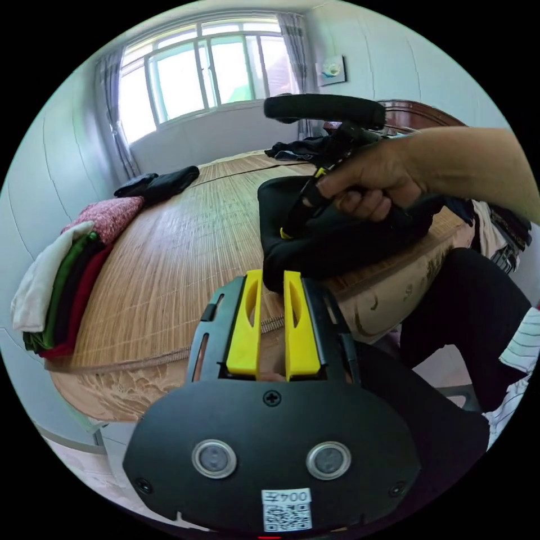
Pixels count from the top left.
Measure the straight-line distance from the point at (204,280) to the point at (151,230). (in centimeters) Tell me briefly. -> About 40.6 cm apart.
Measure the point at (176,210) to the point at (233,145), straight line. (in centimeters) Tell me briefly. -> About 218.1 cm, straight-line.
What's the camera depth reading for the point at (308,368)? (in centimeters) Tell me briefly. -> The point at (308,368) sits about 6.1 cm away.
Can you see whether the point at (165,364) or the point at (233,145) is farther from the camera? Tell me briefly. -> My answer is the point at (233,145).
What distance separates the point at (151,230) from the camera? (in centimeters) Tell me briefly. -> It's about 45.5 cm away.
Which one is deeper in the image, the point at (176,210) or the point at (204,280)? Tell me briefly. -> The point at (176,210) is further.
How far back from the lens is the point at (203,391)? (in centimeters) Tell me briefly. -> Estimated at 4.6 cm.
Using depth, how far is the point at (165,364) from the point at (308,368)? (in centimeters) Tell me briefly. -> Around 22.4 cm, point to point.
